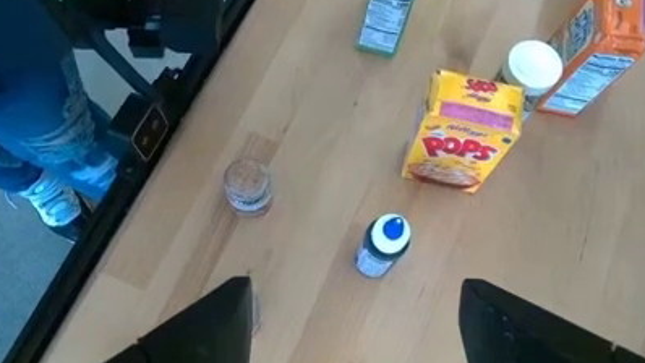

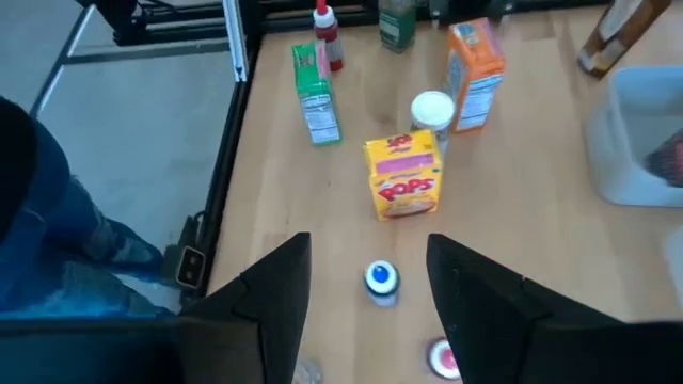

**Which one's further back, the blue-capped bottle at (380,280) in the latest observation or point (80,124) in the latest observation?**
The farther one is point (80,124) in the latest observation.

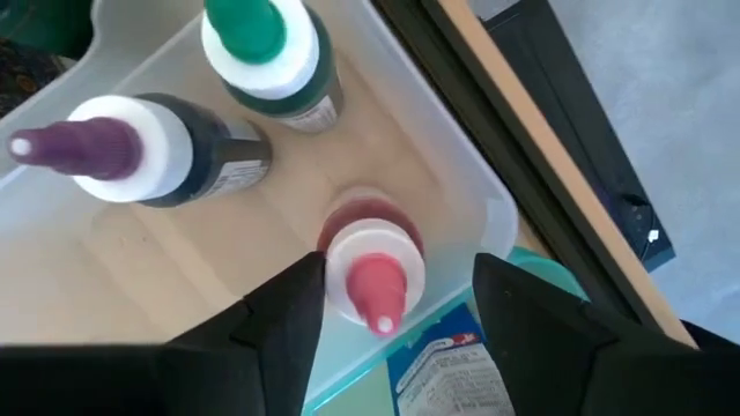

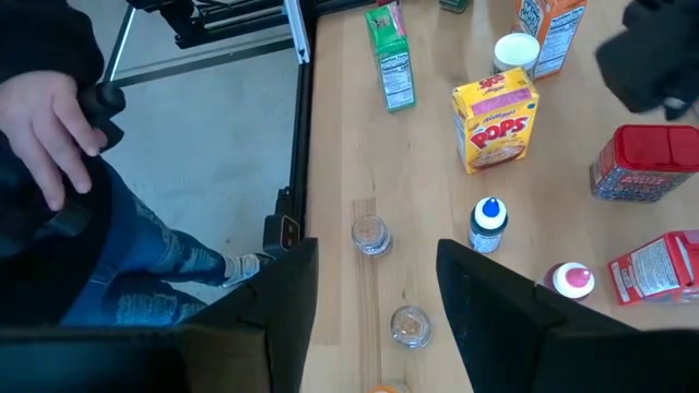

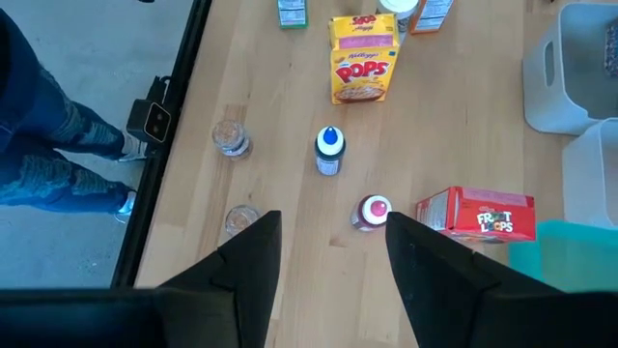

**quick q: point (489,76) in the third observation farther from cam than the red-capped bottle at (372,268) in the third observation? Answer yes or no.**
Yes

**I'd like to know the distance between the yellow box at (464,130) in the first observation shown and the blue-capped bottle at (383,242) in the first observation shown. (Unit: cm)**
About 10.8 cm.

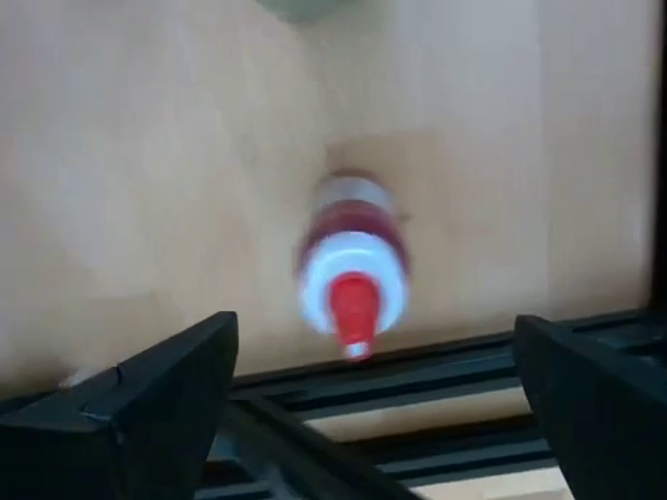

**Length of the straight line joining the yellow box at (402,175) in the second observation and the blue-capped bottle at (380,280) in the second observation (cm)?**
About 10.3 cm.

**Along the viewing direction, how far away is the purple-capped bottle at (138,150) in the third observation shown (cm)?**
About 9.2 cm from the camera.

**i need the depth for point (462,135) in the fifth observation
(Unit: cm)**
Approximately 41.7 cm.

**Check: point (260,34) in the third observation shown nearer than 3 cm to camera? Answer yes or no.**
No

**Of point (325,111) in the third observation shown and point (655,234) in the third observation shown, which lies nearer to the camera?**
Point (325,111) in the third observation shown is closer.

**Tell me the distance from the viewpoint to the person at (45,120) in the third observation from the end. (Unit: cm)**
That's 32.3 cm.

